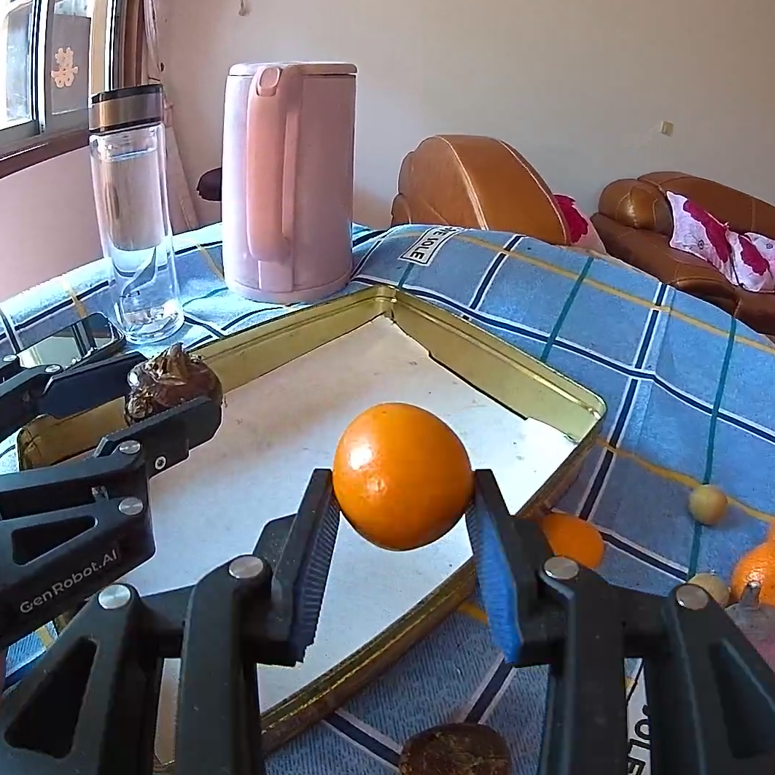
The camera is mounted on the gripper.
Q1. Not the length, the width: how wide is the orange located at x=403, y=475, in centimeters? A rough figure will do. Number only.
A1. 4

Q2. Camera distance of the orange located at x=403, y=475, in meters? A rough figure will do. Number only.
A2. 0.10

